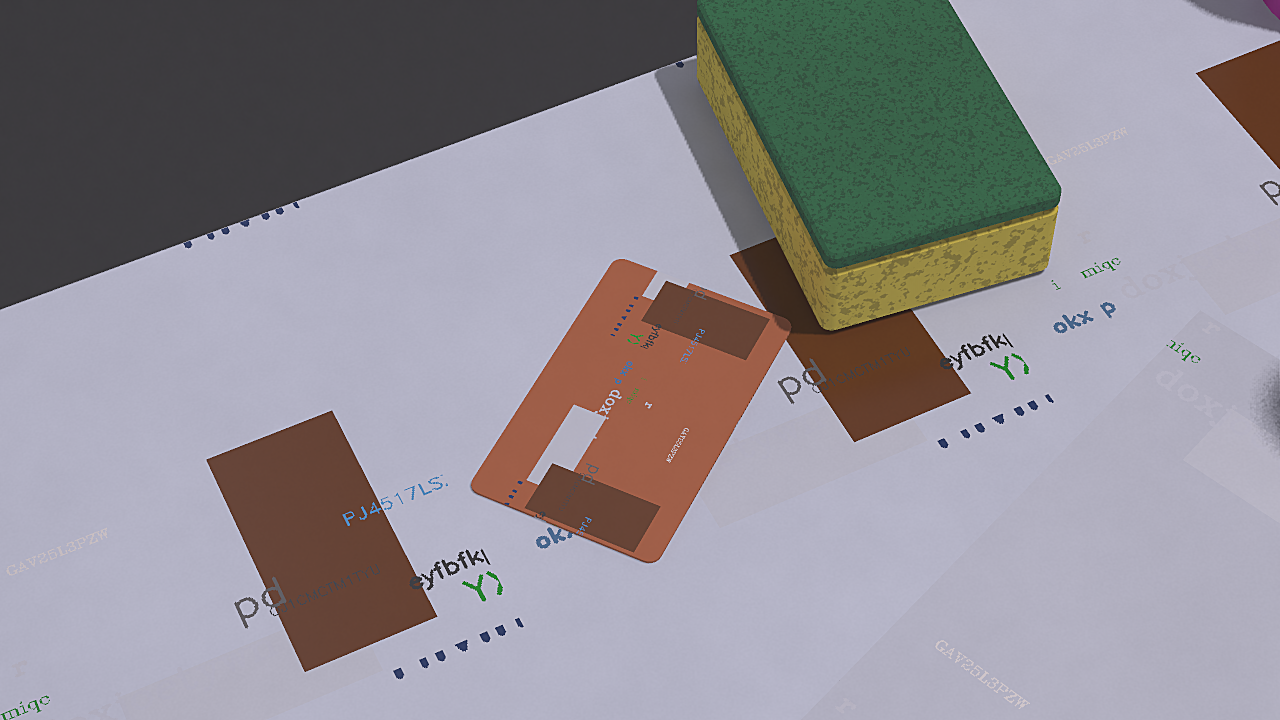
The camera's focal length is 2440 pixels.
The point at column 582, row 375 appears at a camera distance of 648mm.
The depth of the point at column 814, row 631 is 600mm.
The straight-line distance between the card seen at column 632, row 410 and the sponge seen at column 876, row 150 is 96mm.
